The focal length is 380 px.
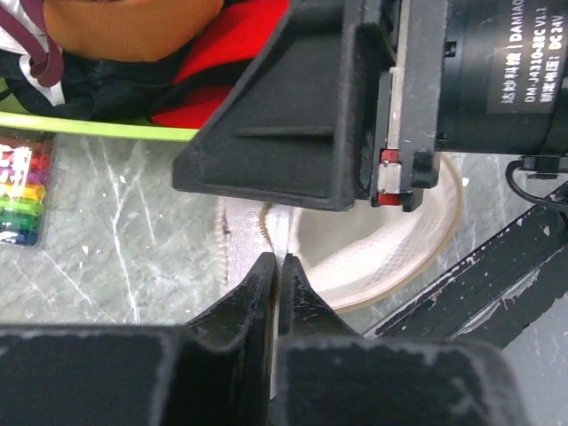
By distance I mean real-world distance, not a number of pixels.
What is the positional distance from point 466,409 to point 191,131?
0.877 ft

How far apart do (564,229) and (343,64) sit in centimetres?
47.9

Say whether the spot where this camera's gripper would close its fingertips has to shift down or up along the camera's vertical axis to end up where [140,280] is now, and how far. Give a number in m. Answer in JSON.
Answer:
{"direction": "down", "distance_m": 0.041}

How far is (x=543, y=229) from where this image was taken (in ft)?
1.458

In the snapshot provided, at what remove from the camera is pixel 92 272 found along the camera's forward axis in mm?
333

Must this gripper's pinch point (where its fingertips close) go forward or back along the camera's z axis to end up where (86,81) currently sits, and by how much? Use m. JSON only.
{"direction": "forward", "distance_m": 0.123}

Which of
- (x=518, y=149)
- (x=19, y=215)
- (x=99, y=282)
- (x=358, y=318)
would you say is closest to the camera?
(x=518, y=149)

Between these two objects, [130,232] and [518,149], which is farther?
[130,232]

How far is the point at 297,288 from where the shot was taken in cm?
10.3

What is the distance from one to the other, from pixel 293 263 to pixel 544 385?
479 mm

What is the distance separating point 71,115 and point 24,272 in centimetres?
14.1

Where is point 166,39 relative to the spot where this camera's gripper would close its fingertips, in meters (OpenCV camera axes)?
(-0.077, -0.132, 0.105)

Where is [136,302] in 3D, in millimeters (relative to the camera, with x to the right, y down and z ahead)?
(-130, 79, 341)

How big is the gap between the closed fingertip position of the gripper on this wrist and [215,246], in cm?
21.8

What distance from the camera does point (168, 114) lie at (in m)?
0.313

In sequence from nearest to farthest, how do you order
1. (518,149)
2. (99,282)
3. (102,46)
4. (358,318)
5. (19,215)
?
(518,149)
(102,46)
(19,215)
(99,282)
(358,318)

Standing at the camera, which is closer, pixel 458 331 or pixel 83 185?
pixel 83 185

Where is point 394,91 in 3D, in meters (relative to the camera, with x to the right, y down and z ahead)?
(0.036, -0.040, 0.124)

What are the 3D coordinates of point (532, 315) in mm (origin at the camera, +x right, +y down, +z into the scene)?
(293, 121, 436)

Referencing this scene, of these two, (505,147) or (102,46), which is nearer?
(505,147)

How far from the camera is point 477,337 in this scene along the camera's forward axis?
0.418 meters

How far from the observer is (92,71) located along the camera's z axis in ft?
0.883

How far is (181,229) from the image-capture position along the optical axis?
351 millimetres

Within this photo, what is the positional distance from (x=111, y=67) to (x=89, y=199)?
0.121 metres

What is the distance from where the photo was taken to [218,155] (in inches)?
5.67

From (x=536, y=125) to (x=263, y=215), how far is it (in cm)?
9.3

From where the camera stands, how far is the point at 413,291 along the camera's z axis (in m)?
0.404
